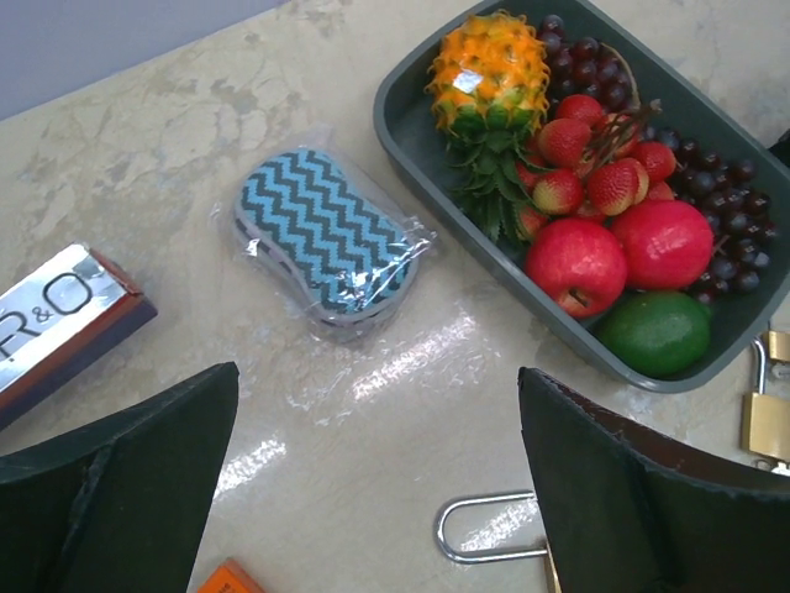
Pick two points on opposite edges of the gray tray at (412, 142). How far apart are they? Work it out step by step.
True size ≈ 35.4 cm
Opposite edges: (433, 35), (759, 332)
Size in pixels = √((759 − 433)² + (332 − 35)²) = 441 px
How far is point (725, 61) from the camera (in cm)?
52.4
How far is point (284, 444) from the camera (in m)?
0.367
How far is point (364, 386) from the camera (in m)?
0.385
